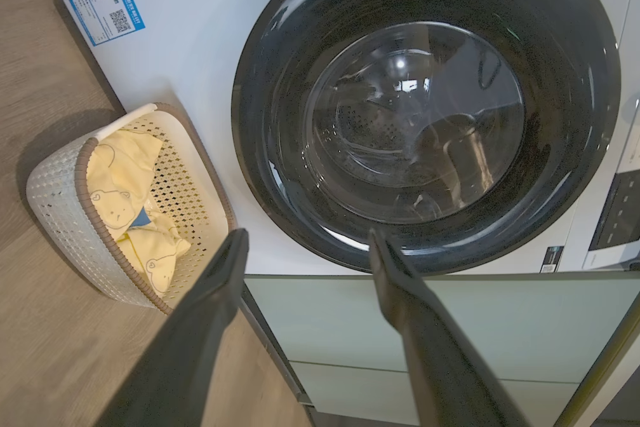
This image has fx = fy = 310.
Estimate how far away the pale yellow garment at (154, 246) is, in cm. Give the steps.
True size ≈ 9.4 cm
Edges: (134, 226), (175, 267)
Size in pixels = √((175 − 134)² + (267 − 226)²) = 58 px
Distance = focal length × true size ÷ size in pixels = 310 × 9.4 ÷ 58 = 50.2 cm
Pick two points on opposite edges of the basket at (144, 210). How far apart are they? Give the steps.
True size ≈ 25.3 cm
Edges: (70, 260), (211, 166)
Size in pixels = √((211 − 70)² + (260 − 166)²) = 169 px
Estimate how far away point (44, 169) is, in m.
0.385
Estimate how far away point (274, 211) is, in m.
0.535
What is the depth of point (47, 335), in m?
0.422
